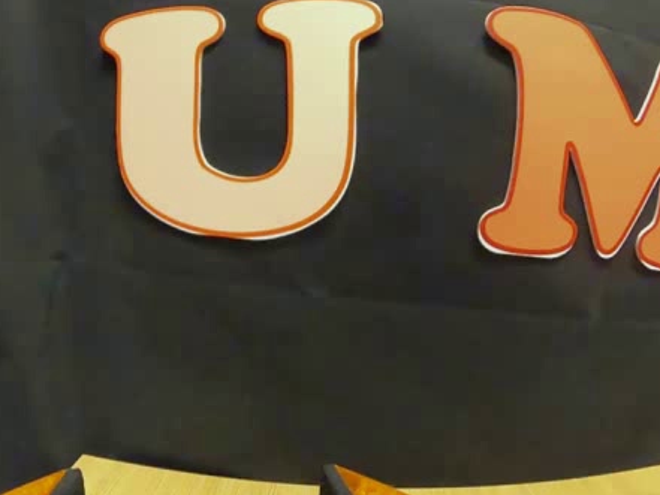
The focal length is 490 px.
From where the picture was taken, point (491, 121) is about 48.3 cm away.
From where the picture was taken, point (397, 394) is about 55.0 cm away.
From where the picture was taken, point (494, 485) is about 57.4 cm away.
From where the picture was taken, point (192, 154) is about 51.8 cm away.
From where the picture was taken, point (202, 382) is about 56.5 cm away.
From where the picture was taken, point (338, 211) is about 51.6 cm away.
